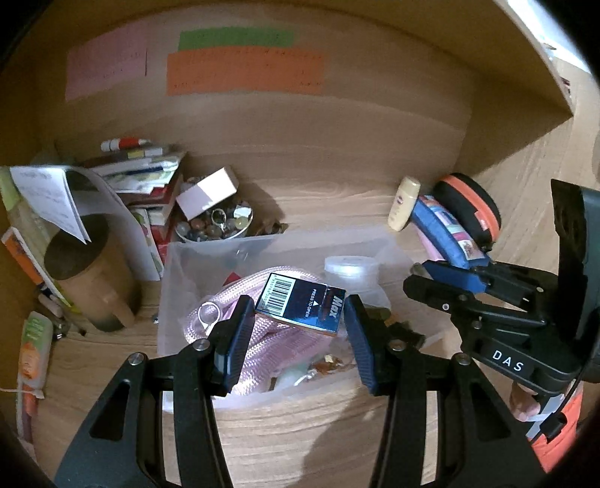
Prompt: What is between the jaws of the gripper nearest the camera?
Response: A small dark blue box is between the gripper's jaws.

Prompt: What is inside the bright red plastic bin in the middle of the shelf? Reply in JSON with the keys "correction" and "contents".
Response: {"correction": "The bin in the middle is clear, not bright red.", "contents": "a shiny pink pouch and other small items"}

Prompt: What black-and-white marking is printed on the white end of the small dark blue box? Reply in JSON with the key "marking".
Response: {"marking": "barcode"}

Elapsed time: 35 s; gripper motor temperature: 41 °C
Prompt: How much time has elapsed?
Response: The elapsed time is 35 s.

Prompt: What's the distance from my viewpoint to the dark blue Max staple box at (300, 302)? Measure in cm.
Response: 13.0

